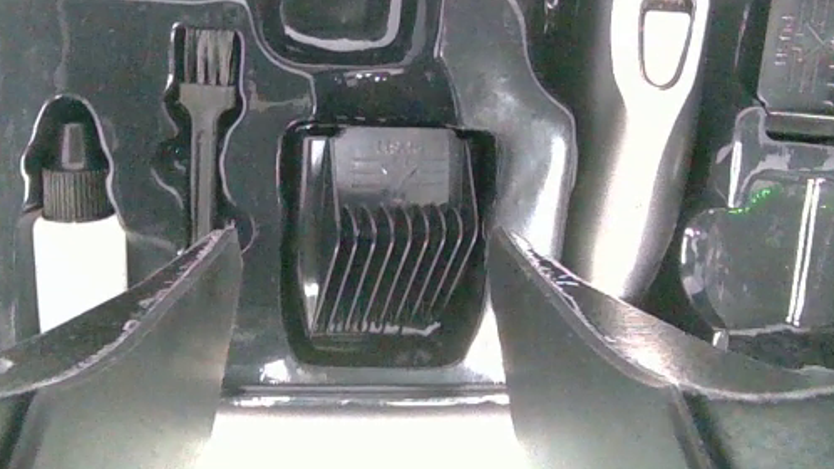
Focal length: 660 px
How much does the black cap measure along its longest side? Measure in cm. 2.3
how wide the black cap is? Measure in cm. 1.5
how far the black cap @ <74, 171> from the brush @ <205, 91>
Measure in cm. 3.5
